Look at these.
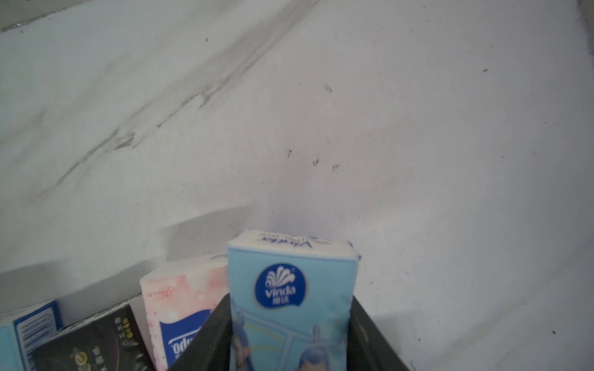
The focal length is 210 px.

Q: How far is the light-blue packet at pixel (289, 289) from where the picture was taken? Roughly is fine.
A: Depth: 72 mm.
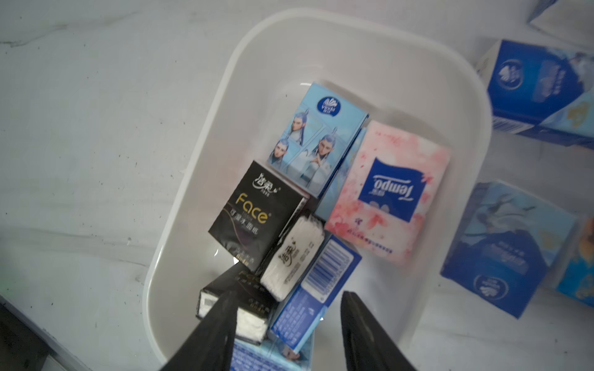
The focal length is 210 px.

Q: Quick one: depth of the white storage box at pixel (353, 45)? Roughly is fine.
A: 140 mm or so.
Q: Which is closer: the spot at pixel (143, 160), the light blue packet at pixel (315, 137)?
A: The light blue packet at pixel (315, 137) is nearer.
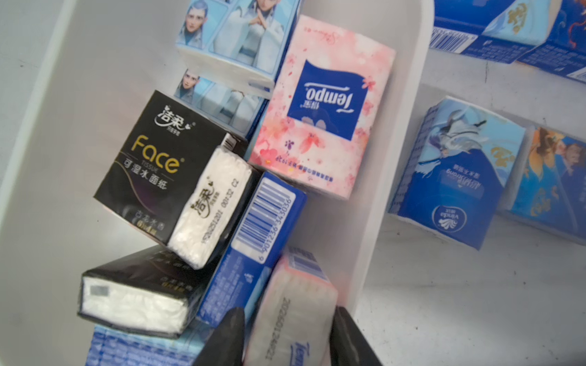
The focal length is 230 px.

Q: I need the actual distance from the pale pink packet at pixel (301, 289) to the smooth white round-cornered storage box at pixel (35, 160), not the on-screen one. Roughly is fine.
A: That's roughly 134 mm.
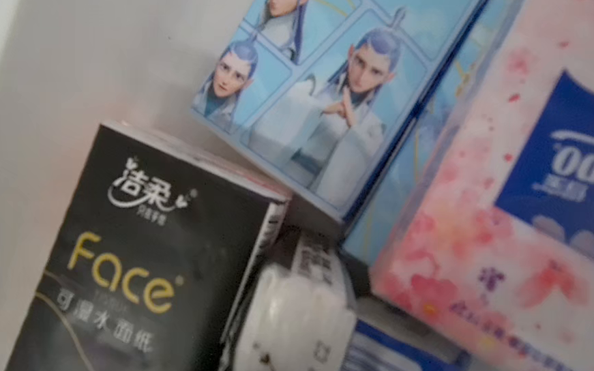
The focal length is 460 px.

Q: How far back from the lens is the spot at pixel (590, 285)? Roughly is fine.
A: It's roughly 91 mm from the lens.
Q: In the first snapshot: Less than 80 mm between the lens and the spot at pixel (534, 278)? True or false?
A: false
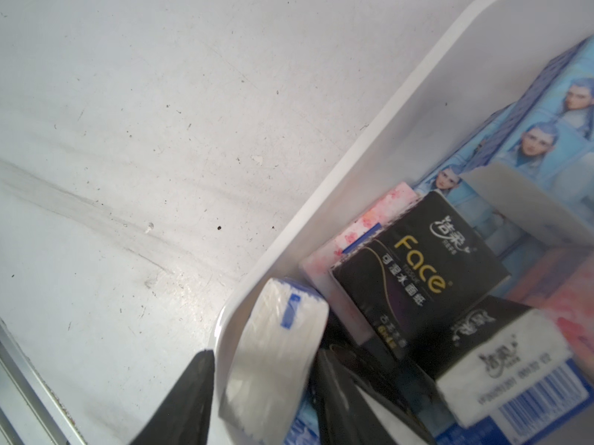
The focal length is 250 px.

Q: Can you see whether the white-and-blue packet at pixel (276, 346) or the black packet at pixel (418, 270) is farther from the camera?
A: The farther one is the black packet.
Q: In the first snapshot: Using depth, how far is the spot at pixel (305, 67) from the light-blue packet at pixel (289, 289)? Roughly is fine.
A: ~123 mm
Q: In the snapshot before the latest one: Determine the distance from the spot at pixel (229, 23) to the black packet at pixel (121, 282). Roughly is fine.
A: Straight line: 86 mm.
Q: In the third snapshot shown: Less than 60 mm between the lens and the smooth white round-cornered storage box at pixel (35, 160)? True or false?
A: false
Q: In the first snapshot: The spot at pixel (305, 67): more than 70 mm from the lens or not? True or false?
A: true
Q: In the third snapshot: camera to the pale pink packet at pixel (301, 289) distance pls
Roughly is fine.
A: Roughly 80 mm from the viewpoint.
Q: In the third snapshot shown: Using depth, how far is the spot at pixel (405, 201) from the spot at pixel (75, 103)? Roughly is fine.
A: Roughly 190 mm in a straight line.
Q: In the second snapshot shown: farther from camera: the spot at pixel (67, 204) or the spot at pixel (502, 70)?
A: That's the spot at pixel (67, 204).
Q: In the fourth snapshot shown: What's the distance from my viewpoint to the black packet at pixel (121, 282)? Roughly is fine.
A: Depth: 102 mm.
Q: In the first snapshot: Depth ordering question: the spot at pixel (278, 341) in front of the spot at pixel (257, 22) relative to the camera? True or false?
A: true
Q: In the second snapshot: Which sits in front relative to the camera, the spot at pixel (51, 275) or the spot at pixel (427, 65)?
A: The spot at pixel (427, 65), I think.
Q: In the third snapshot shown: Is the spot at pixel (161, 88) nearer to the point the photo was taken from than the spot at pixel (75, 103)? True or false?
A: false
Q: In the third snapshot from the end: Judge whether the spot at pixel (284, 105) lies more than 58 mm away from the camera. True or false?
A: true
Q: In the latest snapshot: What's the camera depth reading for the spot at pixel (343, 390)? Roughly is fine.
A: I'd estimate 76 mm.
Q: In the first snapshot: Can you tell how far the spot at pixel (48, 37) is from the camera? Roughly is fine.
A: It's about 137 mm away.
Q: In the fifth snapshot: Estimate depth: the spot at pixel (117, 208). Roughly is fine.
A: It's about 175 mm away.
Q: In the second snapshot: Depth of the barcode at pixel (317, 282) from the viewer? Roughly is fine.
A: Roughly 134 mm.
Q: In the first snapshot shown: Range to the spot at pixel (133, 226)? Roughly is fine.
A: It's 136 mm away.
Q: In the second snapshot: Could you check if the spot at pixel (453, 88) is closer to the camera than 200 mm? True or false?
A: true
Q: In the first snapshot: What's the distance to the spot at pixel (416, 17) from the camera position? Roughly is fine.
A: About 135 mm.
